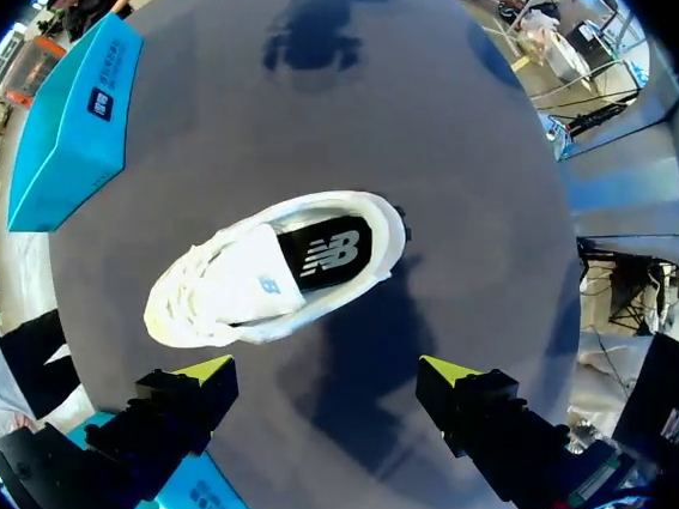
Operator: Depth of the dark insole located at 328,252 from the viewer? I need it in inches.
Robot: about 8.7 in
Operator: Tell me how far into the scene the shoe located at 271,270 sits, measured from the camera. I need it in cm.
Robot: about 17.5 cm
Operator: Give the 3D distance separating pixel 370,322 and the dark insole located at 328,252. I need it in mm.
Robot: about 99 mm
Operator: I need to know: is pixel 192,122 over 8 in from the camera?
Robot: yep
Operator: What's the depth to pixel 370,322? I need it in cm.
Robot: about 26.7 cm
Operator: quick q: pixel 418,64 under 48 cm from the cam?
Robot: yep
